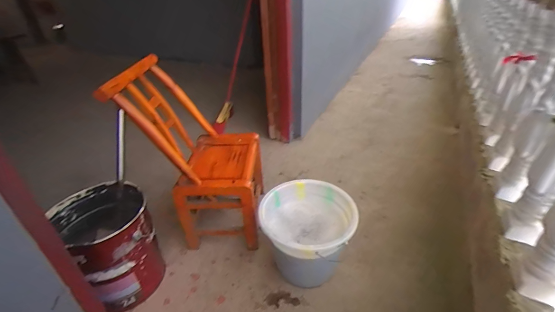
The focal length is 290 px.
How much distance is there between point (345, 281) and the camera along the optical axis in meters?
1.013

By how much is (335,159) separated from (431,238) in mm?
687

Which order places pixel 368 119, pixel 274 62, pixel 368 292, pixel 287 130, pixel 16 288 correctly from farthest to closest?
pixel 368 119
pixel 287 130
pixel 274 62
pixel 368 292
pixel 16 288

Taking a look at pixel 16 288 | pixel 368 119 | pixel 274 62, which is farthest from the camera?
pixel 368 119

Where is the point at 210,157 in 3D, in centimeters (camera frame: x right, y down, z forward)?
(-26.9, 0.5, 116.9)

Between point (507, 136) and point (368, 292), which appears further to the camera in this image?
point (507, 136)

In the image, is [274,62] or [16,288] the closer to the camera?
[16,288]

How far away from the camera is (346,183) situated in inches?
60.05

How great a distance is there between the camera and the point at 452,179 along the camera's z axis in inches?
55.79

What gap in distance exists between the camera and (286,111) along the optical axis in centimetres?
174.2

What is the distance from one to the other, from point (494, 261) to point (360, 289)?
0.411 metres

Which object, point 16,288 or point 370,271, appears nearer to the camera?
point 16,288

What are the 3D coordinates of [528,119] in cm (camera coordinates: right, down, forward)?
(79.9, -11.6, 93.0)

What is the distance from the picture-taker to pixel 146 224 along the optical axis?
0.889 metres

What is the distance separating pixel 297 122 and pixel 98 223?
117.6cm

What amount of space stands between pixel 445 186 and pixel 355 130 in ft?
2.147

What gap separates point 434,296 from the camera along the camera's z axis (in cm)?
96.1

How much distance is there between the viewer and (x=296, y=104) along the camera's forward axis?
171.1 centimetres

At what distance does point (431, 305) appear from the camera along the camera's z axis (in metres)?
0.942

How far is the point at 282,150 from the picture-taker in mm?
1769

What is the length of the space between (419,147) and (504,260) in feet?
3.213

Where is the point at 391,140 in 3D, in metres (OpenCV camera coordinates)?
(0.709, -0.099, 1.812)

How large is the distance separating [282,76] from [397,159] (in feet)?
2.605
